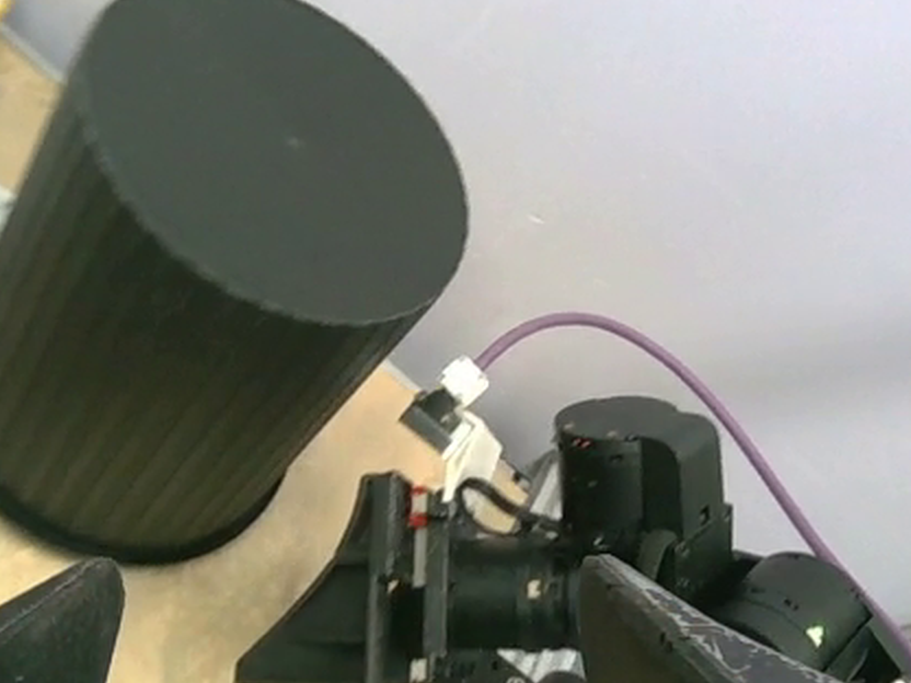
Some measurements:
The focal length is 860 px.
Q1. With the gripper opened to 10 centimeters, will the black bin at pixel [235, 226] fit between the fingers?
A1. No

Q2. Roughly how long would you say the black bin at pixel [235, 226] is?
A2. Best guess, 32.8 centimeters.

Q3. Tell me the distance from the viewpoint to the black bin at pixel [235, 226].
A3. The depth is 33.6 centimeters.

